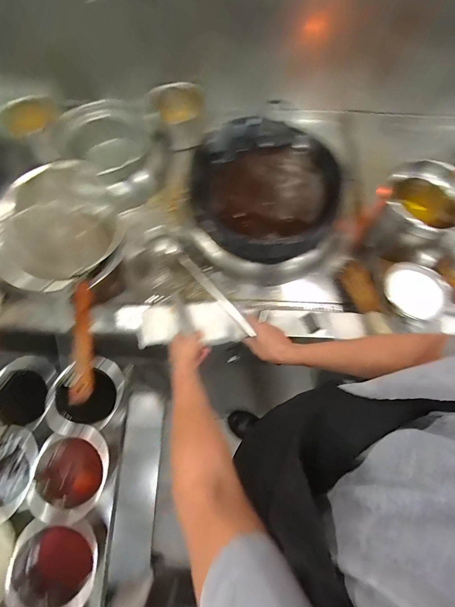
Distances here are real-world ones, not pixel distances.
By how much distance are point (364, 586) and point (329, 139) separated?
1.249 m

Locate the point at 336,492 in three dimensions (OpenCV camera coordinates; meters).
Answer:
(0.092, 0.159, 0.238)

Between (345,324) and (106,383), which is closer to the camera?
(106,383)

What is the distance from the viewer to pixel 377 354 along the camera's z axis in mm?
501

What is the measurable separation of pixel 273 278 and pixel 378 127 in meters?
0.796

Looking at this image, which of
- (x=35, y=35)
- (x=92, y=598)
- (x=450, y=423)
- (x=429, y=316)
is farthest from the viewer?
(x=35, y=35)

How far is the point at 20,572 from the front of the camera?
533 millimetres

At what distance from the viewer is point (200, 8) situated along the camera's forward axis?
0.926 m

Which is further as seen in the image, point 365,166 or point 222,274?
point 365,166

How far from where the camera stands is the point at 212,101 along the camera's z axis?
1388mm

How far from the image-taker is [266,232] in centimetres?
83.2

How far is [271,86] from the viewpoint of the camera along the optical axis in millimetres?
1084

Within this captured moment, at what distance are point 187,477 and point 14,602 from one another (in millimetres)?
504

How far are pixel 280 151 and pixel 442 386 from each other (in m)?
0.857

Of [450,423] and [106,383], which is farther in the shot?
[106,383]

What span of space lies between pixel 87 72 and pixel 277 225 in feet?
5.303

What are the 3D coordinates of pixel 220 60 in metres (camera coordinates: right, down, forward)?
(-0.029, -0.943, 1.100)

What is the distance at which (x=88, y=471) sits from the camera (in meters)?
0.630

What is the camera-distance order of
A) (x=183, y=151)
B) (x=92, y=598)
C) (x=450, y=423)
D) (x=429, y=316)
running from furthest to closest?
(x=183, y=151) > (x=429, y=316) > (x=92, y=598) > (x=450, y=423)

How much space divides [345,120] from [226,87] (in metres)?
0.525

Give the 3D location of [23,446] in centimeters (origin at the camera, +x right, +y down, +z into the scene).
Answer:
(-44.9, 31.4, 62.2)

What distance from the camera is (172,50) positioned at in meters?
1.208

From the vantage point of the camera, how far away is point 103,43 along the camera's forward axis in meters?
1.387
